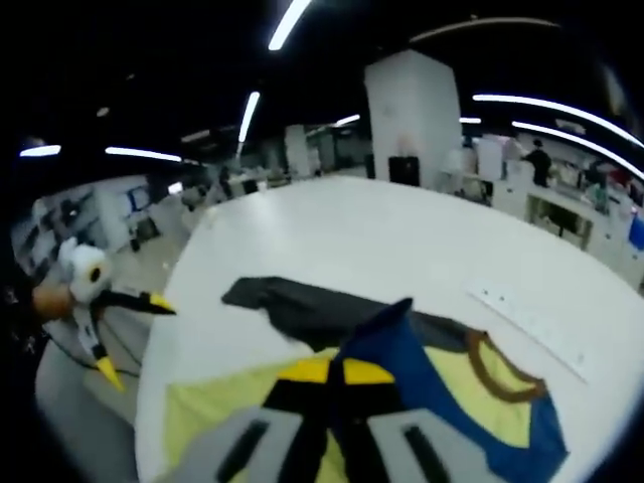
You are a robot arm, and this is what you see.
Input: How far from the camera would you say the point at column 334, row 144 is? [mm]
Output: 5215mm.
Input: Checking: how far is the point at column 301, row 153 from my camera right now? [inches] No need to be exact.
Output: 205in.
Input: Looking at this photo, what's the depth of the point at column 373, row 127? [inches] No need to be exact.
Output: 105in.
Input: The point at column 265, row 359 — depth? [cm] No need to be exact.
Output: 25cm.
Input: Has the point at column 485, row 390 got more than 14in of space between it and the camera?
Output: No.
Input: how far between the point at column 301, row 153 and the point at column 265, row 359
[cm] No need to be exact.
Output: 586cm.
